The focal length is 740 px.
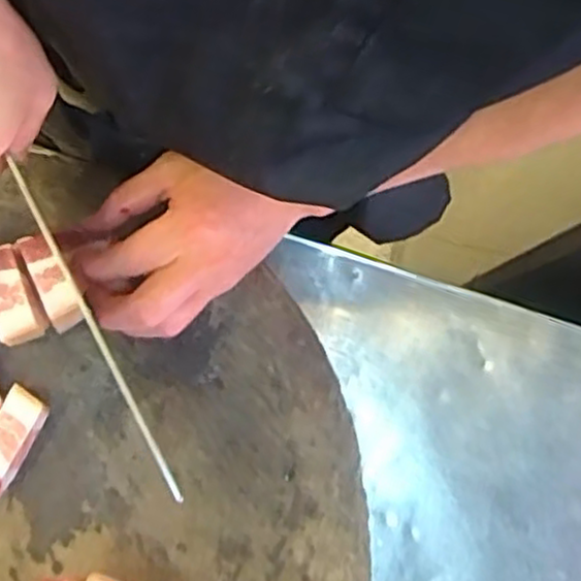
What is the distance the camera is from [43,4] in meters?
0.289

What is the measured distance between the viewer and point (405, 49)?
0.289m

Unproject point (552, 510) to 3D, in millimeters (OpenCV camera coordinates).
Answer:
(159, 130, 534)

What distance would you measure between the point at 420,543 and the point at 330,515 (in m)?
0.108

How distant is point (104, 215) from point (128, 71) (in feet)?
0.367

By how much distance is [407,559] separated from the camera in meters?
0.521

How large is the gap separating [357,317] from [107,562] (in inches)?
8.96

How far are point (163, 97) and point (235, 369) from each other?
182 mm

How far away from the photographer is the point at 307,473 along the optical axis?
441 mm

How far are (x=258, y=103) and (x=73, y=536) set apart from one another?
25.8 centimetres

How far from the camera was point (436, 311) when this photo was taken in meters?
0.546

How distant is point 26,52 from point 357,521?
0.303 metres

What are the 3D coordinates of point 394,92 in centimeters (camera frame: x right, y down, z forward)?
(4.2, -8.3, 30.6)

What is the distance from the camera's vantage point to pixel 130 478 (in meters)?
0.427

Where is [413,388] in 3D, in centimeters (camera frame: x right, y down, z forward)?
(7.9, 6.0, 54.1)

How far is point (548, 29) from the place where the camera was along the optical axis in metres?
0.259

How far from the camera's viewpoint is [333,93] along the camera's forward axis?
0.313 metres

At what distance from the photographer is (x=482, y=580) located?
20.72 inches
